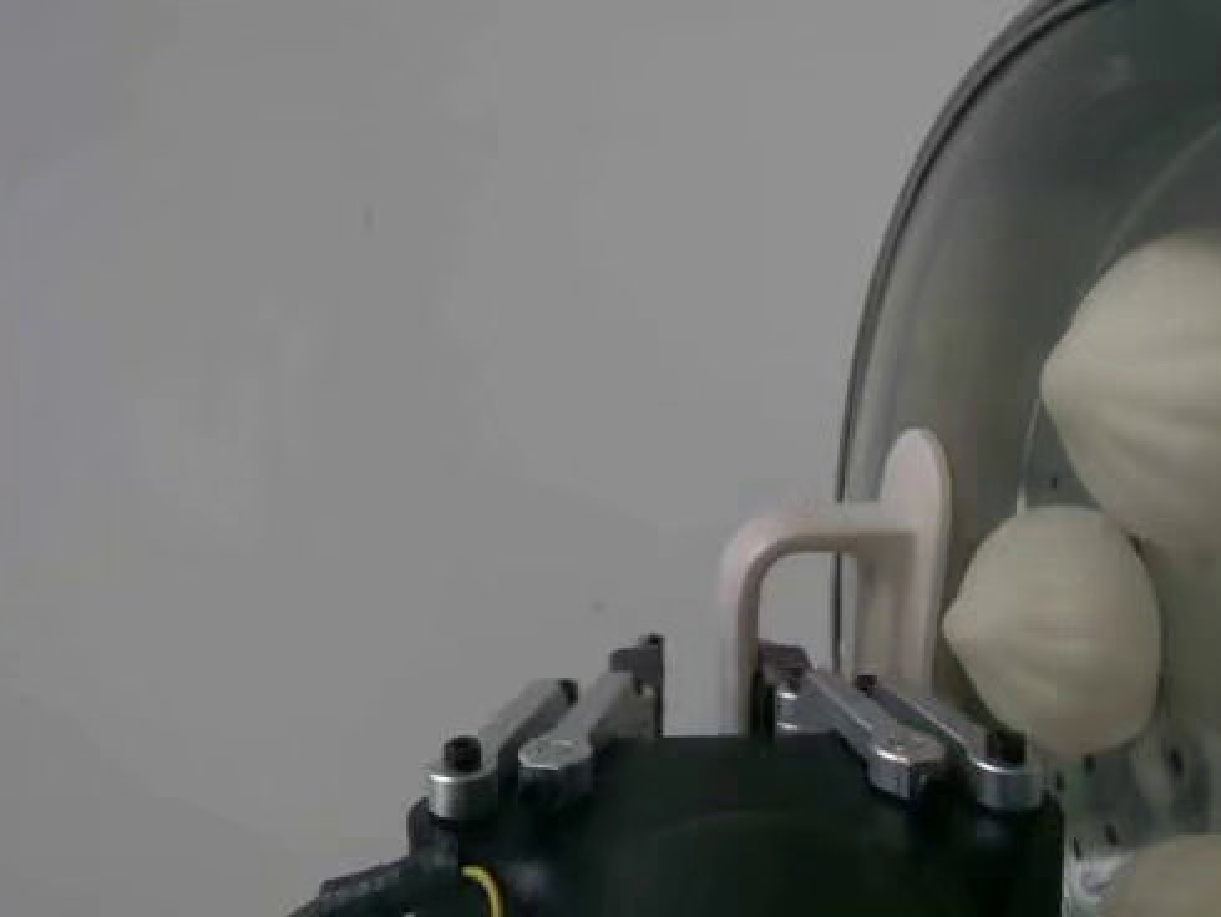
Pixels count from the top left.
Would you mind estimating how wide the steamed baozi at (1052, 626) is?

61 millimetres

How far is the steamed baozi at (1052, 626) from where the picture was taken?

243 millimetres

